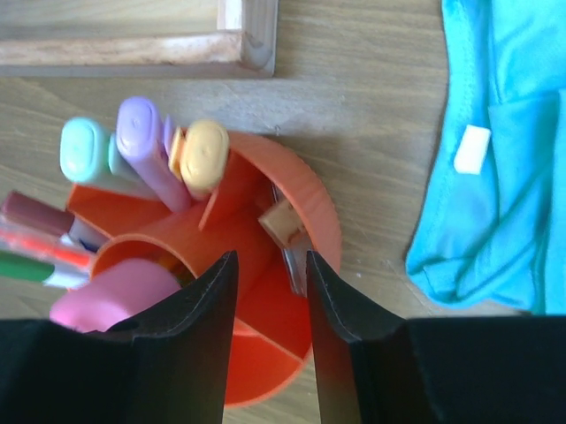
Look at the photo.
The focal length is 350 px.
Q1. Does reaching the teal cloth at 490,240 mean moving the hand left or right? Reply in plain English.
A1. Compared with the jaws, the teal cloth at 490,240 is off to the right.

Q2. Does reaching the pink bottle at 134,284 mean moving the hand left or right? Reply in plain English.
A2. Compared with the jaws, the pink bottle at 134,284 is off to the left.

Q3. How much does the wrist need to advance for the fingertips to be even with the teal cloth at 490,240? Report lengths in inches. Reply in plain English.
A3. Only counting the approach direction, the teal cloth at 490,240 is forward of the fingertip plane by 1.5 in.

